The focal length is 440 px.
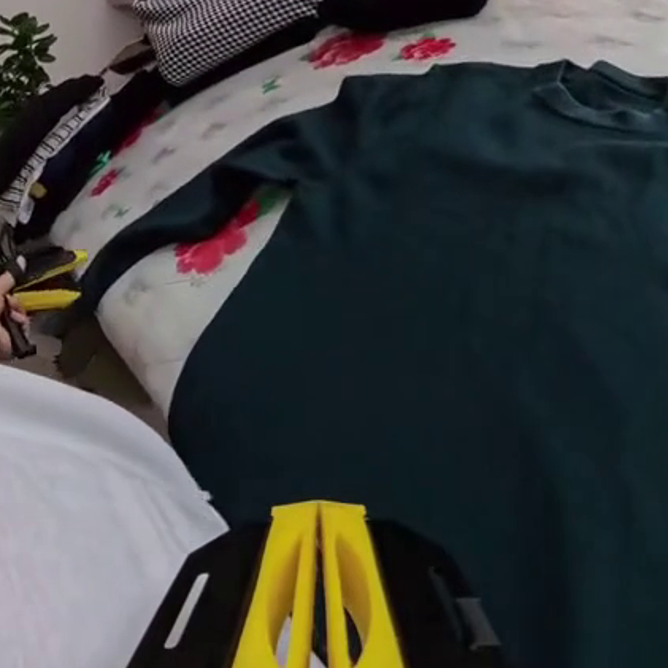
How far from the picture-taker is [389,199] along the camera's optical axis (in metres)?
0.400

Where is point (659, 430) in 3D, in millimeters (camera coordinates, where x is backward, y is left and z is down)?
(-222, -190, 38)

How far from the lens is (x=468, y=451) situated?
0.840ft

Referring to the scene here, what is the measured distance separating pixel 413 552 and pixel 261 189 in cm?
49.7

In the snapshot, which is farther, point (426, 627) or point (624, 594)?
point (624, 594)

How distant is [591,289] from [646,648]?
221 millimetres

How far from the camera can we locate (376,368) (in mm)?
309

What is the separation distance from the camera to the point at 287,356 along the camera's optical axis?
0.351m

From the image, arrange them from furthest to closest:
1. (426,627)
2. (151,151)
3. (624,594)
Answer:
(151,151) > (624,594) > (426,627)

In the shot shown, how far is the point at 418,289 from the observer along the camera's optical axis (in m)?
0.331

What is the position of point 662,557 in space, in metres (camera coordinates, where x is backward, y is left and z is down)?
(-0.185, -0.184, 0.100)

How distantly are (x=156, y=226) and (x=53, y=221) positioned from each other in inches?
19.82

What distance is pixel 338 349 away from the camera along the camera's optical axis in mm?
332

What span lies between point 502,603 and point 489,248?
244 millimetres

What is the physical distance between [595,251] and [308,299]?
21.9 cm

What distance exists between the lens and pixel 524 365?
10.71 inches

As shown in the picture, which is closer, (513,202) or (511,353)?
(511,353)

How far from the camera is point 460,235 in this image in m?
0.349

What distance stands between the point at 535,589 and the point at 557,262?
0.217 meters

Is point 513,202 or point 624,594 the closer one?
point 624,594

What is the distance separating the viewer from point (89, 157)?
0.865m

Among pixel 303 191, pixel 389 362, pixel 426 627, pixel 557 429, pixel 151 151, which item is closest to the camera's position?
pixel 426 627

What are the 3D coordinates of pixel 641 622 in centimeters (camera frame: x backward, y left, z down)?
(-17.0, -17.1, 13.1)
